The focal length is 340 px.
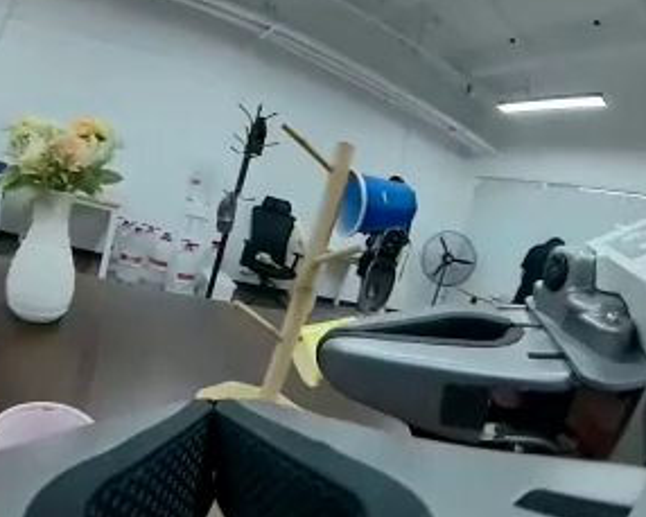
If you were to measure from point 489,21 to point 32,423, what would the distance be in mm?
4688

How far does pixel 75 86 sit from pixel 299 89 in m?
2.36

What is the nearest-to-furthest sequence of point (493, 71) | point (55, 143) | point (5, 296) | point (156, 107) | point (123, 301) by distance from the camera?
point (55, 143) < point (5, 296) < point (123, 301) < point (156, 107) < point (493, 71)

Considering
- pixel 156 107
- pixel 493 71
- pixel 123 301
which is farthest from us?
pixel 493 71

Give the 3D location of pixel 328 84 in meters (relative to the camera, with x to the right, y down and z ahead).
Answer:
(0.149, -1.985, 3.748)

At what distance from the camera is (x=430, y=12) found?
3.46 m

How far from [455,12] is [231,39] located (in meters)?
2.50

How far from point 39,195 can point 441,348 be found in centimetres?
48.6

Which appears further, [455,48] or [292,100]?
[455,48]

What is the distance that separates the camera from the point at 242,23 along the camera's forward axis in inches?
108.18

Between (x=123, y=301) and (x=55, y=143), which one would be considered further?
(x=123, y=301)

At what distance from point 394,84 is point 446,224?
7.491ft

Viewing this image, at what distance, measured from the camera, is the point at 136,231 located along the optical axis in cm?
268.0

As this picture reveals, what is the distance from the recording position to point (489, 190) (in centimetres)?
497.3

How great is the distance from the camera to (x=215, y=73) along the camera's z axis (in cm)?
304.3

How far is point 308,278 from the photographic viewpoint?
35.2cm

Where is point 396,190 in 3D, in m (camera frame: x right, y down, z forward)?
(0.077, -0.068, 0.361)

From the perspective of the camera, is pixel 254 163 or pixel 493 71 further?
pixel 493 71

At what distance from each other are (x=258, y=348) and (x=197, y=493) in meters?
0.53

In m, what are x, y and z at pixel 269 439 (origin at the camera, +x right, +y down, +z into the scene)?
(-0.011, 0.045, 0.080)

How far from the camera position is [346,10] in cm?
350.7

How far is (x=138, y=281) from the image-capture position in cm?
274.6

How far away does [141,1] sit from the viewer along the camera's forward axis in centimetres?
247.3
